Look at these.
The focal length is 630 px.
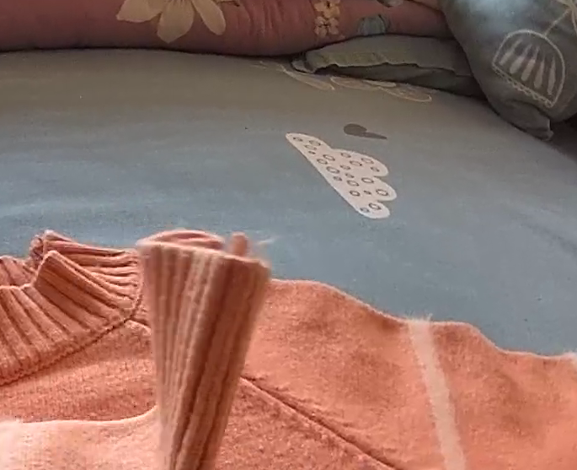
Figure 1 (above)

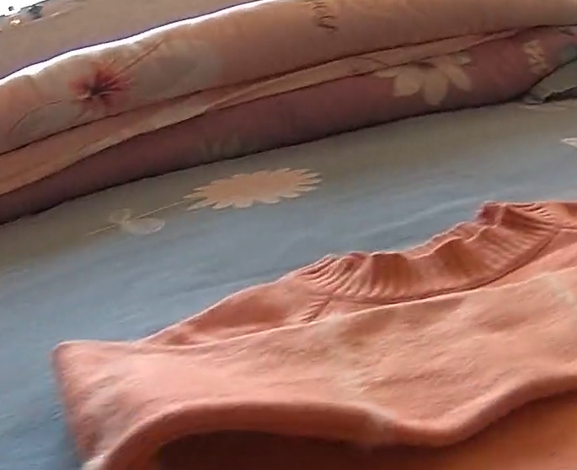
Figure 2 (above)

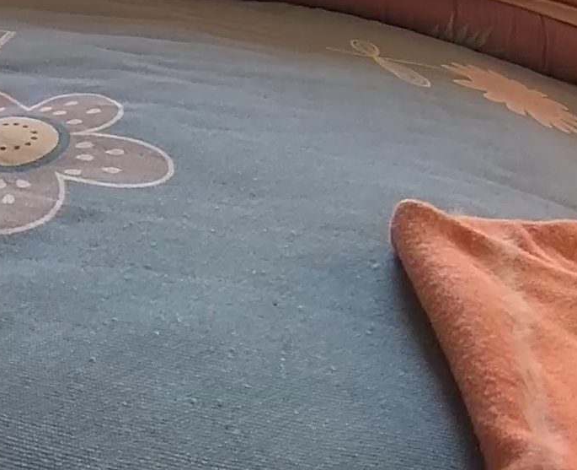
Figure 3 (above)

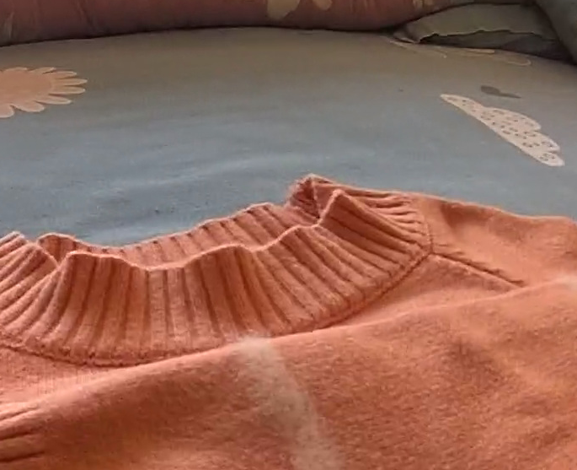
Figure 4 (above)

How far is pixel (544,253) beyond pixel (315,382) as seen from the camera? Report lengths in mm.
102 mm
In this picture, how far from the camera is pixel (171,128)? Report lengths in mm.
383 mm
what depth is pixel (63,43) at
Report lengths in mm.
596 mm
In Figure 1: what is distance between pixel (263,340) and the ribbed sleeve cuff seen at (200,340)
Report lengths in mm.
140 mm
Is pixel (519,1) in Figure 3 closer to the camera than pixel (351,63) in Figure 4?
no
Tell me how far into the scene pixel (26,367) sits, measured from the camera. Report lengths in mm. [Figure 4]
182 mm
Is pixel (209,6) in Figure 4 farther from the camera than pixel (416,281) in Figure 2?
yes
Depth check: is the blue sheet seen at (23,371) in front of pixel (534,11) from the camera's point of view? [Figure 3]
yes
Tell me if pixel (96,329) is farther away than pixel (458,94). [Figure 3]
no
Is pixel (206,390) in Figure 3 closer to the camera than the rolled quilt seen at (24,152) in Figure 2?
yes
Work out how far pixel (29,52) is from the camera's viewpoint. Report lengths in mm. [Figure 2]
2255 mm
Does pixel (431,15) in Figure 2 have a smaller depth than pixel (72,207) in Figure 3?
no
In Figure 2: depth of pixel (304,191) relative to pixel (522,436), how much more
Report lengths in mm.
406 mm
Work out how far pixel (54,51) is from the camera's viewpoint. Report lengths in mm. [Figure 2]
2279 mm
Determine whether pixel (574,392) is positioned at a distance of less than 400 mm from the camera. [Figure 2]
yes
